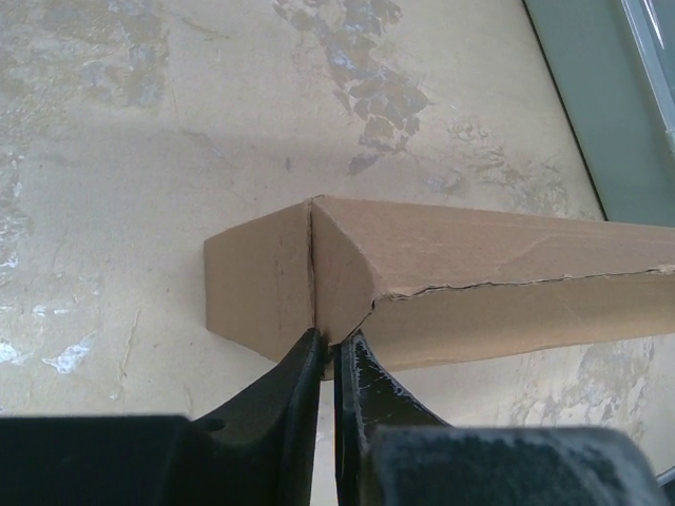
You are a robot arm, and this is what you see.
### Is the spot at pixel x=619, y=330 more distant from the camera than 20 inches? Answer yes or no.
no

### The spot at pixel x=388, y=104 is how far from the camera (inches)? Tell me briefly.
Estimated at 15.7 inches.

### I'm wondering how far the spot at pixel x=32, y=299 is from the spot at pixel x=494, y=371. Use inches. Tell me briefly.
Approximately 14.6 inches.

### Which object, the spot at pixel x=557, y=481 or the spot at pixel x=262, y=108, has more distance to the camera? Answer in a sentence.
The spot at pixel x=262, y=108 is the farther one.

### depth of the spot at pixel x=32, y=299
Use inches. Tell me briefly.
Somewhere near 10.6 inches.

### i need the depth for the spot at pixel x=494, y=371
Use inches. Answer in a sentence.
I'd estimate 16.6 inches.

### what depth is the spot at pixel x=58, y=136 at
Use inches. Tell me briefly.
Looks like 11.1 inches.

